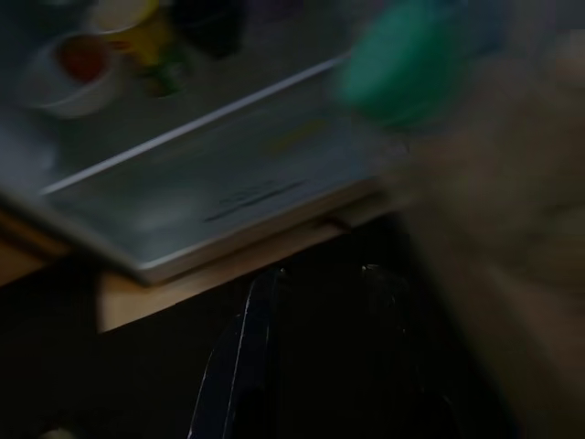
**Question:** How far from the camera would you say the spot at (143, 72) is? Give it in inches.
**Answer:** ~16.9 inches

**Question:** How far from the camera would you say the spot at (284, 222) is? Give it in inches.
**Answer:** ~23.6 inches

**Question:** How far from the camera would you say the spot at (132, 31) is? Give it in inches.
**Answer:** ~15.1 inches

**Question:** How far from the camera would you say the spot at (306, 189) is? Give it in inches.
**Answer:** ~22.3 inches

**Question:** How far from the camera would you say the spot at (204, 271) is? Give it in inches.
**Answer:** ~25.2 inches

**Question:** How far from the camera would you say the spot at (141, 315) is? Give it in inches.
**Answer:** ~24.7 inches

